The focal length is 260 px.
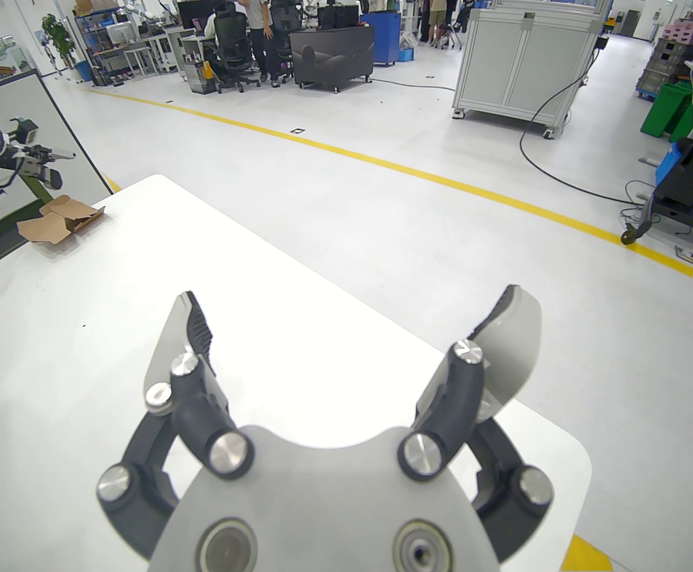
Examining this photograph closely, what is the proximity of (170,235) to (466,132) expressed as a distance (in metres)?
2.589

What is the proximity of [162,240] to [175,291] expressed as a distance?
5.76 inches

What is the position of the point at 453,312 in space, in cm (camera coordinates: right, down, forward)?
(47.0, 16.6, 105.4)

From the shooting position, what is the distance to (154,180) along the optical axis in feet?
2.128

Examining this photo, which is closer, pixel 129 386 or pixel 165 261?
pixel 129 386

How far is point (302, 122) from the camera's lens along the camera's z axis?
2470mm

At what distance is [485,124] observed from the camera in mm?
2376

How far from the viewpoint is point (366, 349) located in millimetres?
333

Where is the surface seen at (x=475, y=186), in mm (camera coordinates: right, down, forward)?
(900, -571, 1681)

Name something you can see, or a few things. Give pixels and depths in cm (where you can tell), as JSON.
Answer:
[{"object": "hall stand desks", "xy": [329, 52], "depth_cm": 260.9}, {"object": "pale glossy floor", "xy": [378, 227], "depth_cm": 144.1}, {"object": "black cable", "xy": [521, 142]}, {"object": "metal-framed cabinet", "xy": [518, 59], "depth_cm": 166.6}]

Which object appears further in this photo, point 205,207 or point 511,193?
point 511,193

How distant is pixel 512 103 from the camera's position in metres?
1.863

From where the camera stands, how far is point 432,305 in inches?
42.81

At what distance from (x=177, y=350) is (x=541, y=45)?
8.304 ft

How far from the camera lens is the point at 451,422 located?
0.062 metres

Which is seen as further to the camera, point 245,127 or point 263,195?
point 245,127

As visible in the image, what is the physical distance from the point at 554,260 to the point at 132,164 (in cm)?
294.5

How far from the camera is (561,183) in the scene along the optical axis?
168.7cm
